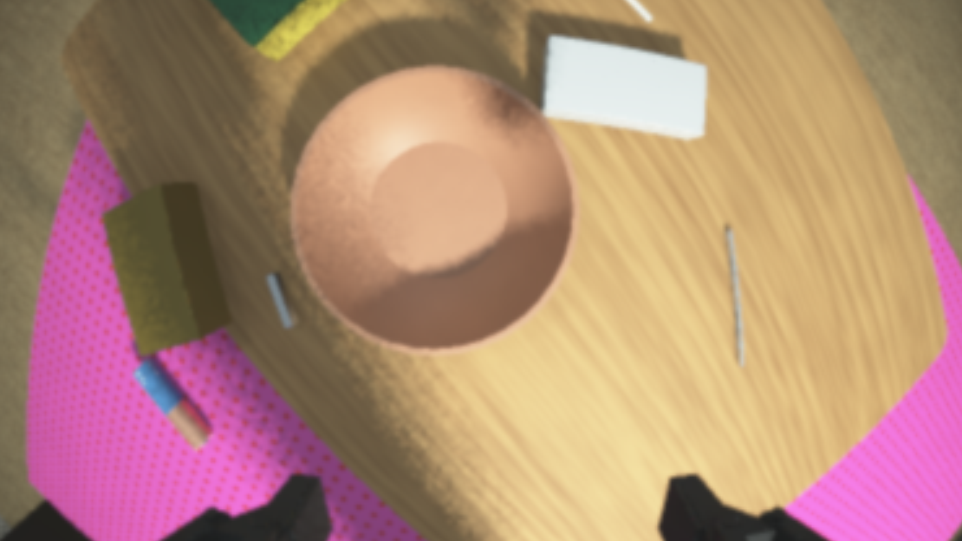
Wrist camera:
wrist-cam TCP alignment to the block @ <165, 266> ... Left by 16.9 centimeters and up by 5.6 centimeters.
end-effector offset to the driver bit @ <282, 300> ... Left by 11.4 centimeters, up by 3.0 centimeters and forward by 12.2 centimeters.
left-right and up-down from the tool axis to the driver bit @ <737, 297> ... Right by 13.9 centimeters and up by 2.8 centimeters.
